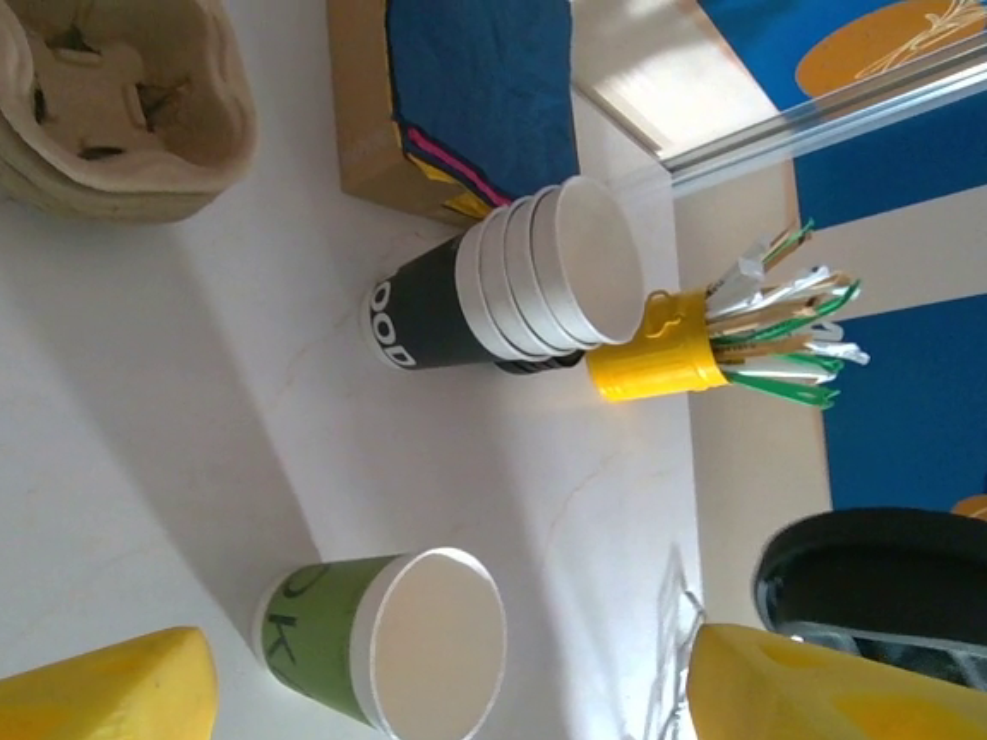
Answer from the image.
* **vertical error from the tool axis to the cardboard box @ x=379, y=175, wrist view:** 2.3 centimetres up
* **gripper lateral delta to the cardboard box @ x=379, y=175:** 4.1 centimetres to the left
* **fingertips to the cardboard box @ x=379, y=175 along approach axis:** 36.8 centimetres
